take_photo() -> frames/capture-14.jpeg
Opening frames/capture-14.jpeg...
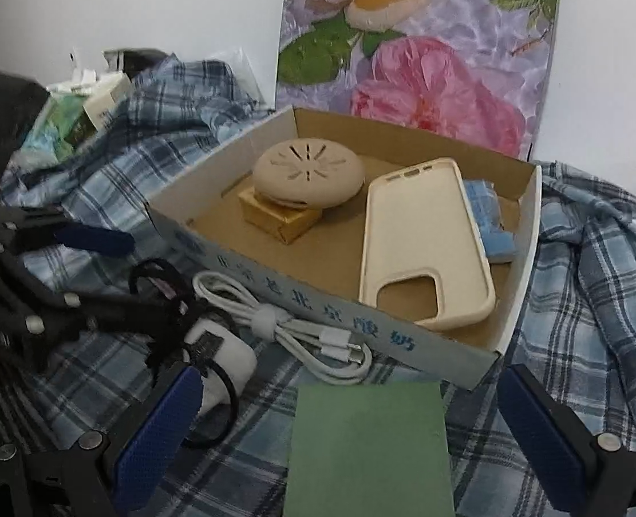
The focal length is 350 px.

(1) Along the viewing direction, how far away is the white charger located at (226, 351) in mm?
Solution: Approximately 151 mm.
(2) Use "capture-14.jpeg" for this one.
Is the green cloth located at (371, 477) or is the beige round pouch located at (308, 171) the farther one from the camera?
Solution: The more distant is the beige round pouch.
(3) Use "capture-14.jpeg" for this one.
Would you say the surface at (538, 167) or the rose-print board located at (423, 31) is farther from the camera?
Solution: I think the rose-print board located at (423, 31).
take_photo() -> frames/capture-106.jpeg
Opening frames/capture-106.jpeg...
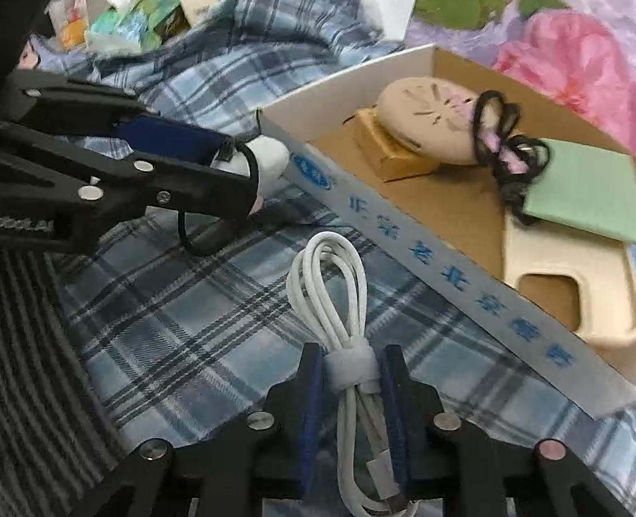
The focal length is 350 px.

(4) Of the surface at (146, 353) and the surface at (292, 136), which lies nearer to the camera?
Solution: The surface at (146, 353) is nearer the lens.
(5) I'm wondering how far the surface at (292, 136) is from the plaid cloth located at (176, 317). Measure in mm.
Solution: That's roughly 105 mm.
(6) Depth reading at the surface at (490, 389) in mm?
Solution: I'd estimate 130 mm.
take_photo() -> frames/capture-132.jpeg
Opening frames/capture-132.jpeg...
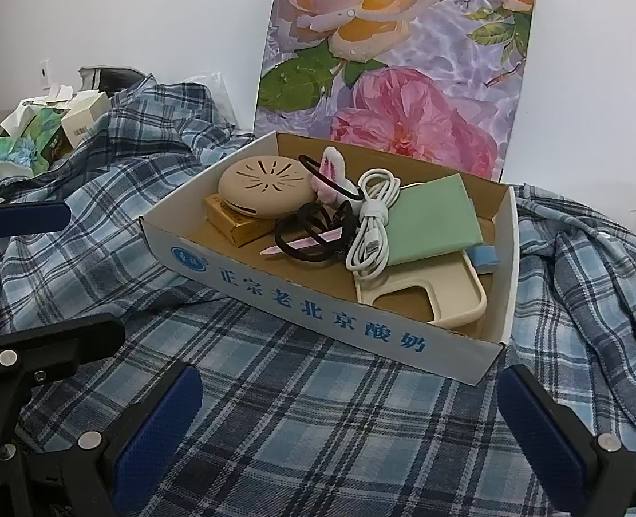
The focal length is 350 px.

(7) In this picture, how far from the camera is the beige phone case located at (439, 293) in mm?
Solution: It's about 198 mm away.
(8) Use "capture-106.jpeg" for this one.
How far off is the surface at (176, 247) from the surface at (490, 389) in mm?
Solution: Around 172 mm.
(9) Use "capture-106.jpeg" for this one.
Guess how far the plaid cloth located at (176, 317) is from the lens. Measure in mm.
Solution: It's about 157 mm away.
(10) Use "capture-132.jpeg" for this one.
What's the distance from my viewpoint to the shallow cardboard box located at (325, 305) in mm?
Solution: It's 177 mm away.
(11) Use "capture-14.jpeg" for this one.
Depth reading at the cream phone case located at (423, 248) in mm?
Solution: About 206 mm from the camera.
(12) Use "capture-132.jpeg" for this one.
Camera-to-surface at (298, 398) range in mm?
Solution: 169 mm.
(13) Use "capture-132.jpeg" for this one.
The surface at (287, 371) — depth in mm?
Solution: It's about 182 mm away.
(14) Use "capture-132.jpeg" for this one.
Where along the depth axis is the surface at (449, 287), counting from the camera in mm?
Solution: Maybe 198 mm.
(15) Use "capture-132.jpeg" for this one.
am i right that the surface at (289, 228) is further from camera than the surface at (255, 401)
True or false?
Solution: true
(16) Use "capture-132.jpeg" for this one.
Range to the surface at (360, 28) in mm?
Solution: 316 mm, roughly.
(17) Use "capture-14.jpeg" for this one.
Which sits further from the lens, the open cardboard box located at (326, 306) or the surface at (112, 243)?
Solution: The surface at (112, 243) sits farther back.
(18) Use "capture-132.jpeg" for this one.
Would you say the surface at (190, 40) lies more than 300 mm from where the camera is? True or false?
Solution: true
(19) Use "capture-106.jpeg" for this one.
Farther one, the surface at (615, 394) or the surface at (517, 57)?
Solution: The surface at (517, 57) is deeper.
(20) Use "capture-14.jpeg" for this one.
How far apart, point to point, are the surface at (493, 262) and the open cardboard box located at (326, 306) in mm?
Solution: Roughly 119 mm in a straight line.
